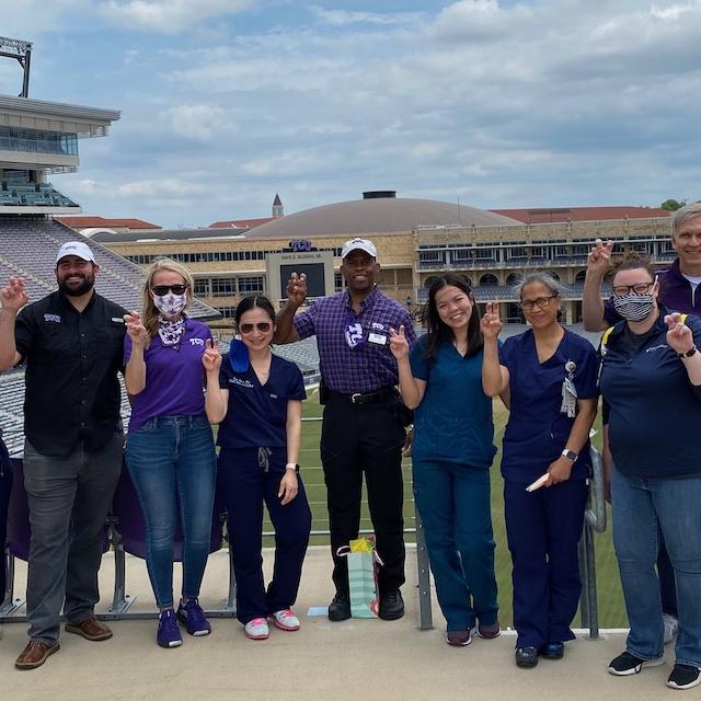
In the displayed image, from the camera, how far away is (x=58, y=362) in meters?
4.14

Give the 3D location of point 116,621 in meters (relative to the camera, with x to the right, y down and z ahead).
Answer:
(-1.23, 1.43, 4.58)

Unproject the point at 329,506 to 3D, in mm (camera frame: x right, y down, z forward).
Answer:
(-111, 813, 4523)

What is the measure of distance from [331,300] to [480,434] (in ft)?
3.60

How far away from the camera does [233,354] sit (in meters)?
4.26

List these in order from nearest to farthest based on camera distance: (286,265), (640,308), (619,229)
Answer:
(640,308), (286,265), (619,229)

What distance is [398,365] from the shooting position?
4.10 metres

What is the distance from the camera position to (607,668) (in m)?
3.78

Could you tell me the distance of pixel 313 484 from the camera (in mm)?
12820

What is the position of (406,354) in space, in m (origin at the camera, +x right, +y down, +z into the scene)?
(0.26, 0.02, 4.05)

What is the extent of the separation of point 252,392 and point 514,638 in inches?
67.6

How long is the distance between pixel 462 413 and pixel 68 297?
1.98 metres

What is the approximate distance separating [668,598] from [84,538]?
113 inches

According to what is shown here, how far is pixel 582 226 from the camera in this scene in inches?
2181

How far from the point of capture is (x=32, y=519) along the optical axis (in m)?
4.17

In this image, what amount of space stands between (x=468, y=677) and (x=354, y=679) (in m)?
0.50

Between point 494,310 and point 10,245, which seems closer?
point 494,310

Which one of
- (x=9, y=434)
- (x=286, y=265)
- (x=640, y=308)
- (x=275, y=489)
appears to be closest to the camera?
(x=640, y=308)

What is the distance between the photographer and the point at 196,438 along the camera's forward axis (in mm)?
4238

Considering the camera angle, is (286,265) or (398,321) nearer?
(398,321)

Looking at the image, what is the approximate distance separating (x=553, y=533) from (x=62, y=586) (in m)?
2.36

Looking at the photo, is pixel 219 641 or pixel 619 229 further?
pixel 619 229

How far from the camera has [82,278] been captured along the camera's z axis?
4.18 meters
